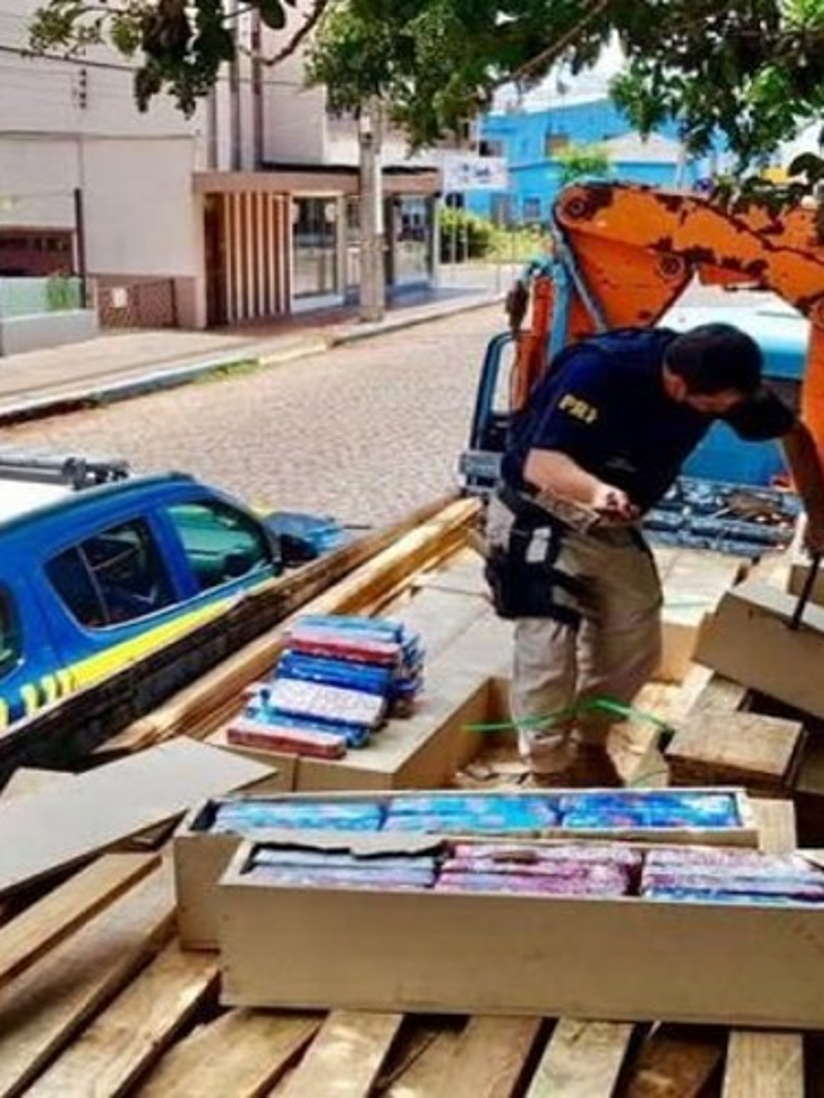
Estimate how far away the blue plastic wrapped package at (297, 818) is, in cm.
330.9
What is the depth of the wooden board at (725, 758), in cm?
378.3
